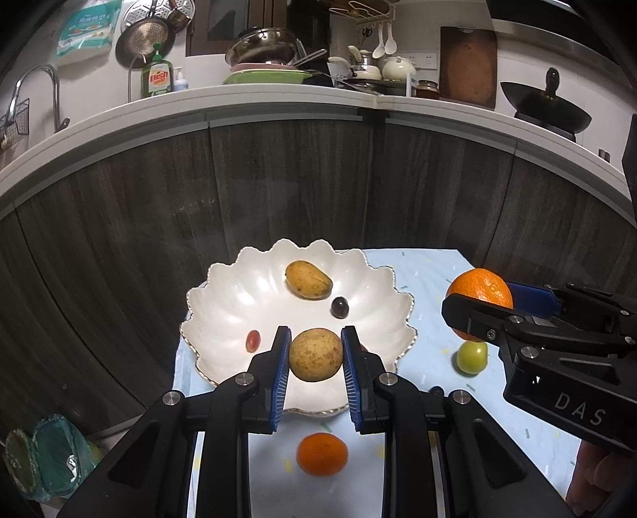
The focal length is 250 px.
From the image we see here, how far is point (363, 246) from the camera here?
31.54 inches

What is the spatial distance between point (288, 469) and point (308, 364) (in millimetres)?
176

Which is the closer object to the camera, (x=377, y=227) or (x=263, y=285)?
(x=263, y=285)

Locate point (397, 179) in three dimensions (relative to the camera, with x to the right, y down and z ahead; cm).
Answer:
(21.9, -24.4, 59.5)

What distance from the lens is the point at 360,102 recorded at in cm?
48.8

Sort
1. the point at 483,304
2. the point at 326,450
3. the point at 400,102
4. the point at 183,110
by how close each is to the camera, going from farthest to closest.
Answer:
the point at 400,102
the point at 183,110
the point at 326,450
the point at 483,304

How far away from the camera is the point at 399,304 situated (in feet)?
1.00

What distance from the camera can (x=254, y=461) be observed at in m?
0.18

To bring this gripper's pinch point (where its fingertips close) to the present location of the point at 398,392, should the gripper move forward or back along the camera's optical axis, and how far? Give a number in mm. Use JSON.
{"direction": "back", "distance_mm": 63}

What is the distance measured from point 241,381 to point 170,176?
40.1 centimetres

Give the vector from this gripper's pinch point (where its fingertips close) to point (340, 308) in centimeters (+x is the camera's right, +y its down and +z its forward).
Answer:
(3.6, 1.8, 20.7)

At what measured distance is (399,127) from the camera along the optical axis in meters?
0.52

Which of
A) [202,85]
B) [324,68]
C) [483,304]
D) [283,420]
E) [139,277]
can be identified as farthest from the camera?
[324,68]

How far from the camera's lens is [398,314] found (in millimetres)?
297

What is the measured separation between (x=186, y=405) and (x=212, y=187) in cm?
42.1

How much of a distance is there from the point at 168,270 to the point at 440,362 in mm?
492

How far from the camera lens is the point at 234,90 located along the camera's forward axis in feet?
1.04

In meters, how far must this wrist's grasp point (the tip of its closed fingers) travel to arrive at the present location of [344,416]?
0.17

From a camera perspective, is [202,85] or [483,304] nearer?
[483,304]

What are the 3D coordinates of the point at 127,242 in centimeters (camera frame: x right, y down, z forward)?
(-33.3, -5.0, 33.8)

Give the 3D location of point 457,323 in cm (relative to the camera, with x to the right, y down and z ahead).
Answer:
(7.4, 2.7, 11.0)

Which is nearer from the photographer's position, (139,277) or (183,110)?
(183,110)

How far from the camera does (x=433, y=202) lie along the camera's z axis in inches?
21.19

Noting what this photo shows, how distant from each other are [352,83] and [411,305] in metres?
1.11

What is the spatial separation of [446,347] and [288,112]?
0.51m

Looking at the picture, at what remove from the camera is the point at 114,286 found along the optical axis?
349 mm

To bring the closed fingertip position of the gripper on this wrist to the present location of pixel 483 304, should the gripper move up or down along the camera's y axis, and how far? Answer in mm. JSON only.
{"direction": "up", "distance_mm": 19}
